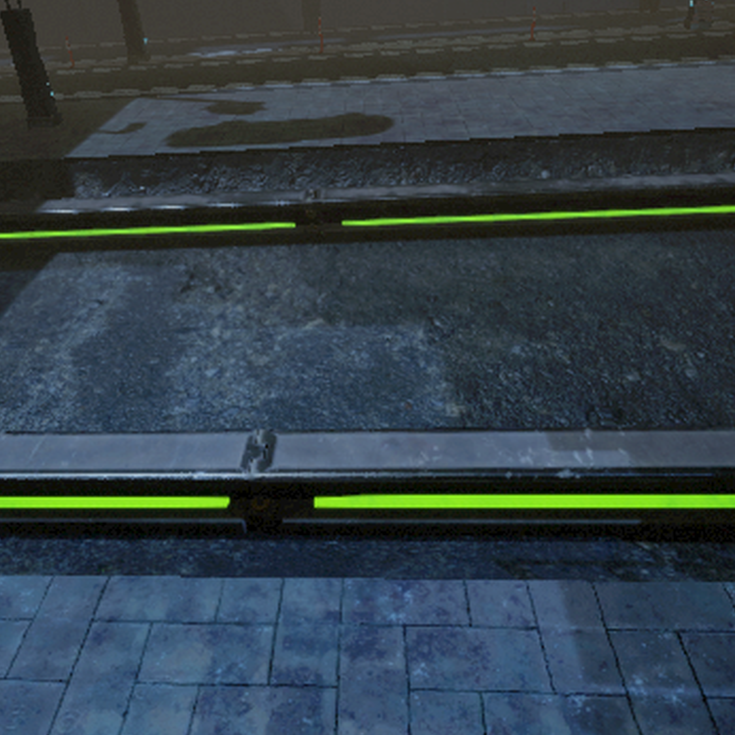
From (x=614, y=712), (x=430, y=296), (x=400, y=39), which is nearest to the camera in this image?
(x=614, y=712)

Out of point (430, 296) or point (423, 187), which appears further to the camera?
point (423, 187)

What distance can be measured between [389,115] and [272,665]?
41.5 feet

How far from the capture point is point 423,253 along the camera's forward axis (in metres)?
11.4

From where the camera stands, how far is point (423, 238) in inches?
467

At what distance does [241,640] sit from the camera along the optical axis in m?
4.42

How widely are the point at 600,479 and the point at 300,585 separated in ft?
9.33

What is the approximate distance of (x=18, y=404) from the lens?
8.28 m

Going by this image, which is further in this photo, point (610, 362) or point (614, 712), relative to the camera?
point (610, 362)

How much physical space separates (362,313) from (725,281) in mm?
5340

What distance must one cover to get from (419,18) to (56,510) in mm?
23875

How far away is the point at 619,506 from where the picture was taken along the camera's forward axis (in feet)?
21.3

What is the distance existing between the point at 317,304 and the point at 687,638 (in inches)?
268

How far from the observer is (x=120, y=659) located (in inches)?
170

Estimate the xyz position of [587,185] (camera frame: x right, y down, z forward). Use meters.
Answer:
(3.68, -3.11, 11.65)

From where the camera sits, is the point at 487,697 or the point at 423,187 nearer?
the point at 487,697

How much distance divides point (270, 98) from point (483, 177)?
6.46 metres

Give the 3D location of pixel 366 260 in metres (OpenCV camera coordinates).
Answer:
(-0.06, -1.82, 11.27)

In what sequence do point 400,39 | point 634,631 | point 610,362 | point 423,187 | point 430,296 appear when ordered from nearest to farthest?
1. point 634,631
2. point 610,362
3. point 430,296
4. point 423,187
5. point 400,39

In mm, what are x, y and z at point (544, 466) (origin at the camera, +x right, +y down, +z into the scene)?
(1537, 848, 6180)

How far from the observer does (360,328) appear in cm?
953

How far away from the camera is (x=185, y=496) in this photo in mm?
6616

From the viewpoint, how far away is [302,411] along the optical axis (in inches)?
317
